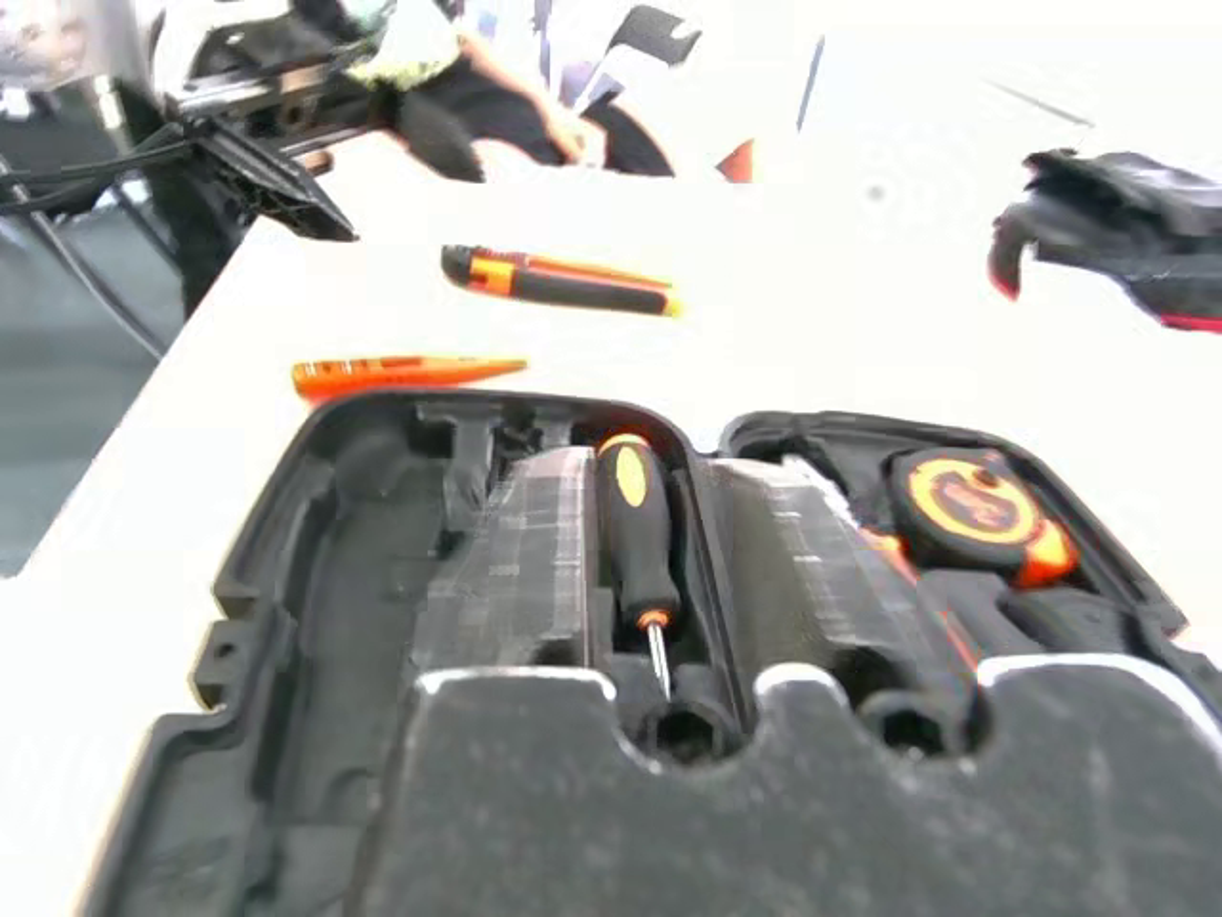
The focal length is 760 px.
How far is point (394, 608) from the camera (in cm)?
22.6
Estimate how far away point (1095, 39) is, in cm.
95.4
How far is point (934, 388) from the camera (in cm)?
39.2
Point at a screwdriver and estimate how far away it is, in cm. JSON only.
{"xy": [634, 511], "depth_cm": 25.0}
